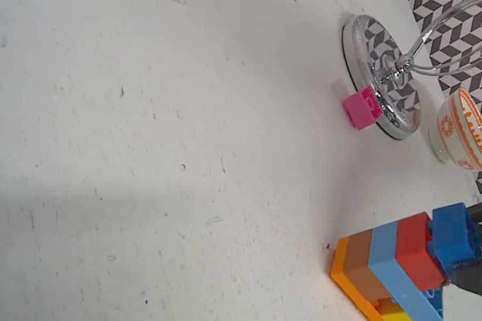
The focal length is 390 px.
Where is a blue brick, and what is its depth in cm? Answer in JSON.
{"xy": [452, 240], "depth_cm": 23.1}
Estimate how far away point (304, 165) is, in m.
0.304
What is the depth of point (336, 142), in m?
0.357
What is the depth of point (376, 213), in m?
0.363
